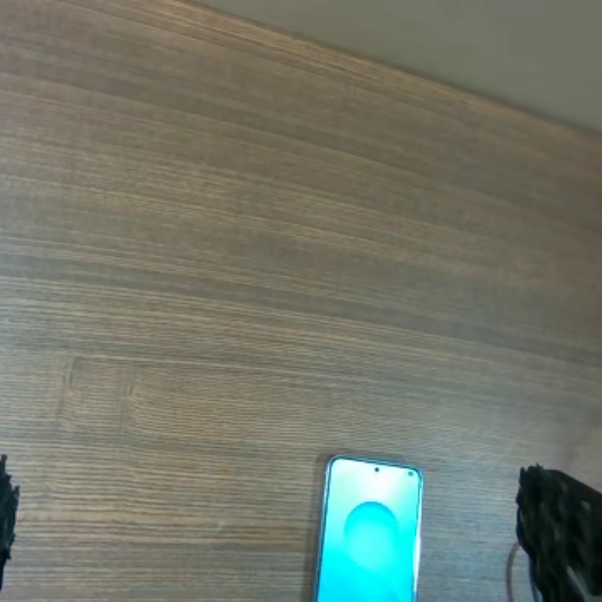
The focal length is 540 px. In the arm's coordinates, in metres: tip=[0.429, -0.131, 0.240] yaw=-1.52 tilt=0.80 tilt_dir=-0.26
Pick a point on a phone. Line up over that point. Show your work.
Phone: pixel (373, 487)
Where the gripper would land: (145, 471)
Offset right in the picture ≈ 0.150 m
Offset up in the picture ≈ -0.009 m
Picture right, in the arm's axes = (cos(yaw), sin(yaw)) = (cos(-1.52), sin(-1.52)) = (0.051, -0.999)
Picture up, in the arm's axes = (-sin(yaw), cos(yaw)) = (0.999, 0.051)
Move = offset right × picture right + offset up × picture up = 0.150 × (0.051, -0.999) + (-0.009) × (0.999, 0.051) = (-0.001, -0.150) m
Goal = tip + move = (0.429, -0.131) + (-0.001, -0.150) = (0.428, -0.281) m
Distance to move = √((-0.001)² + (-0.150)²) = 0.150 m
Lined up before the move (within 0.02 m)? 0.150 ≥ 0.02, so no
